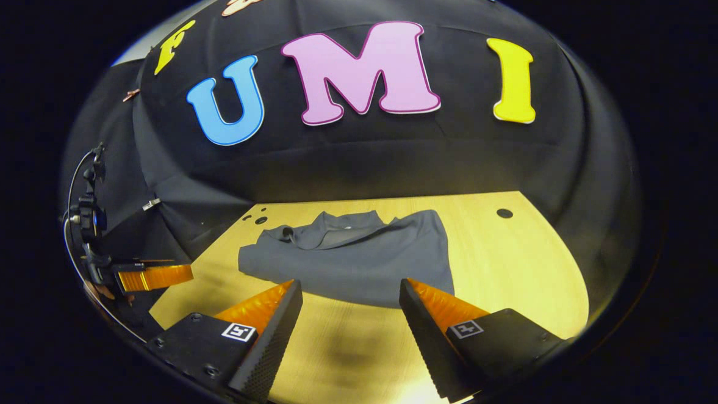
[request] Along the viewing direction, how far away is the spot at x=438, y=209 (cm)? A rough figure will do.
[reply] 56
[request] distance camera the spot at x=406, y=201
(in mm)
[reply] 636
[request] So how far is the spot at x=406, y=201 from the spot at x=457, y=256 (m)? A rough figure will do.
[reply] 0.30
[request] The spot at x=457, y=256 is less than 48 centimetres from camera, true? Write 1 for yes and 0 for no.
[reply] 1
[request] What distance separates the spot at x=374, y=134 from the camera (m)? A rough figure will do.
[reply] 0.49
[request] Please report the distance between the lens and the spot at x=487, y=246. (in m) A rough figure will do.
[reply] 0.38
